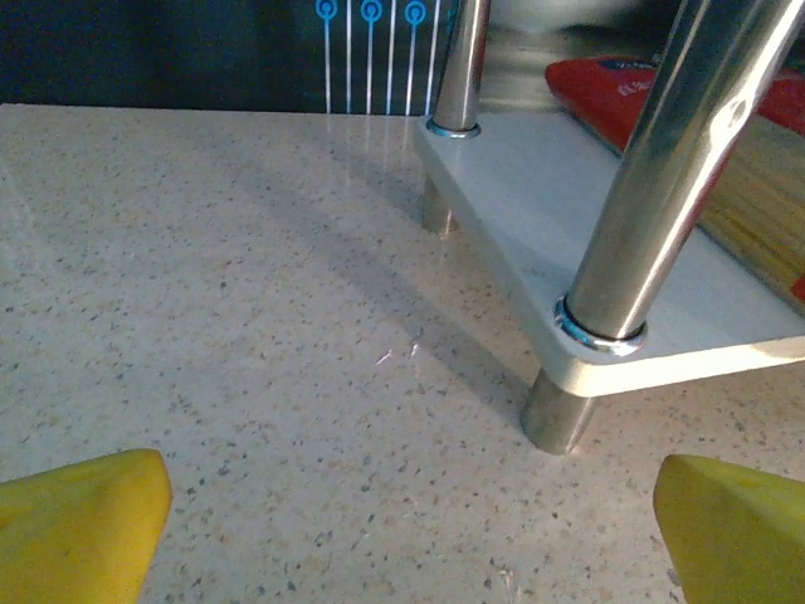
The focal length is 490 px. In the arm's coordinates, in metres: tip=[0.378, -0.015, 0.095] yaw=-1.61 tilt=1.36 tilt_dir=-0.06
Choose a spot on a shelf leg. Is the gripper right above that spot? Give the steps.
Shelf leg: at (629, 214)
Going straight down, the gripper lands: below the picture
Gap right in the picture ≈ 0.056 m
Gap up in the picture ≈ 0.067 m
Picture right, in the arm's axes = (cos(yaw), sin(yaw)) = (cos(-1.61), sin(-1.61)) = (-0.039, -0.999)
Picture up, in the arm's axes = (-sin(yaw), cos(yaw)) = (0.999, -0.039)
Move = gap right × picture right + gap up × picture up = 0.056 × (-0.039, -0.999) + 0.067 × (0.999, -0.039) = (0.065, -0.059) m
Goal = tip + move = (0.378, -0.015) + (0.065, -0.059) = (0.443, -0.074) m
Distance to move = √(0.065² + (-0.059)²) = 0.088 m
Lined up (within 0.02 m)? 0.088 ≥ 0.02, so no
